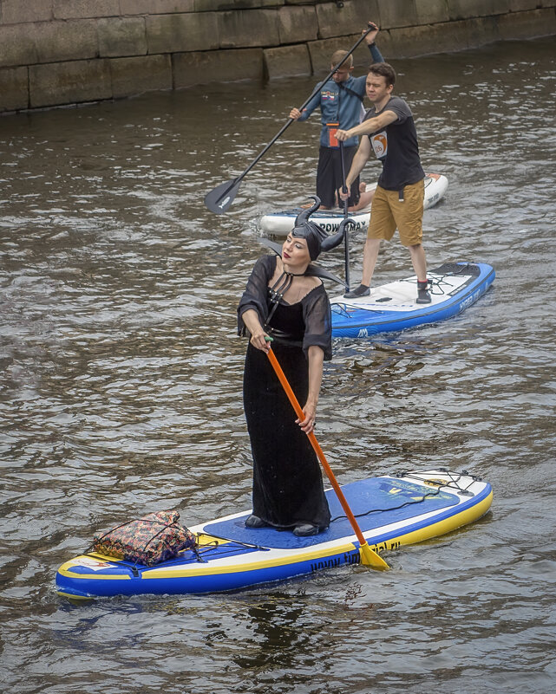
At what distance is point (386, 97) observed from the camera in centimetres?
1642

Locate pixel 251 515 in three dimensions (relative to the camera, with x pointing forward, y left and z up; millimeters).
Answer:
(11141, 134, -873)

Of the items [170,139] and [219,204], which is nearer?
[219,204]

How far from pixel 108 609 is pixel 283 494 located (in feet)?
4.06

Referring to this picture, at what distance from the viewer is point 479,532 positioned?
11.4 m

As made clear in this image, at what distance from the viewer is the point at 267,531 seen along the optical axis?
10.9m

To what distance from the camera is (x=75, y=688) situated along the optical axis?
352 inches

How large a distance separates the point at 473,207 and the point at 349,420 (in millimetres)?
9408

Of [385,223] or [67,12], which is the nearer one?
[385,223]

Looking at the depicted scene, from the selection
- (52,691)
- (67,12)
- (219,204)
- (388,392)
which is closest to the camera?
(52,691)

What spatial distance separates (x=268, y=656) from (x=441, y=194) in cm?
1432

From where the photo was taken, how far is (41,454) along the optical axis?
13.1 meters

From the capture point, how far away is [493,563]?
10797 millimetres

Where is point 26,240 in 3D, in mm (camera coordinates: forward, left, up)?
(21250, 2478, 1051)

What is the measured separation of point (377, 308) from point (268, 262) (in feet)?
22.1

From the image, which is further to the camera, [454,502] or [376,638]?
[454,502]

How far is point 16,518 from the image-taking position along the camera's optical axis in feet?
38.2

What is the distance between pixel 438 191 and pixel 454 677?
1451 cm

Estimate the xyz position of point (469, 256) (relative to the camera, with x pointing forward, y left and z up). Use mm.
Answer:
(20266, -1801, 847)

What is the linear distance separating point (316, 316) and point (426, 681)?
6.44 ft

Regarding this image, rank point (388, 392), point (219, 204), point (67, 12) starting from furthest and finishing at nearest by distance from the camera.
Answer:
point (67, 12) > point (219, 204) > point (388, 392)

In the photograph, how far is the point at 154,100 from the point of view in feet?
109

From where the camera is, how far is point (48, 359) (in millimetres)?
16000
